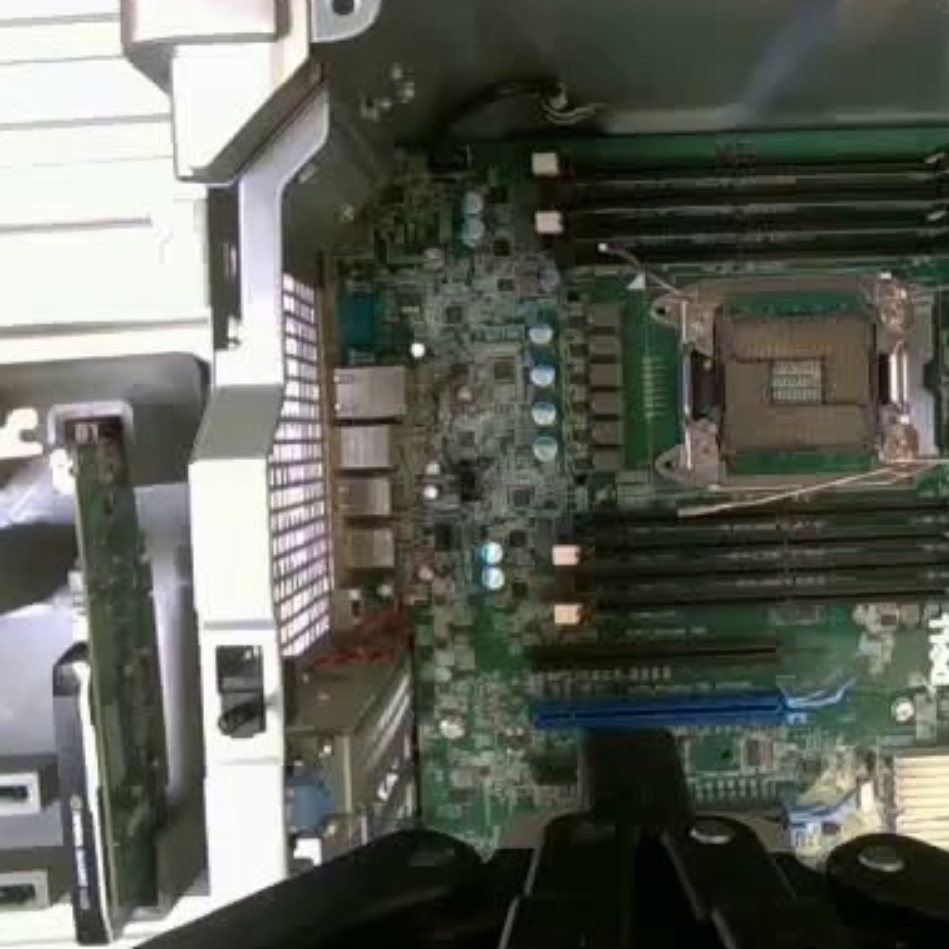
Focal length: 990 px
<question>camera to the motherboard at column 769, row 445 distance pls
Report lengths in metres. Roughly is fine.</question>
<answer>0.36 m</answer>
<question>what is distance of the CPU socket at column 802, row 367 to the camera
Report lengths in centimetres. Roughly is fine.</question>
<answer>36 cm</answer>
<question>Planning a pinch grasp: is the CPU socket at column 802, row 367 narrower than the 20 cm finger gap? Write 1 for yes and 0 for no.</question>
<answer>1</answer>
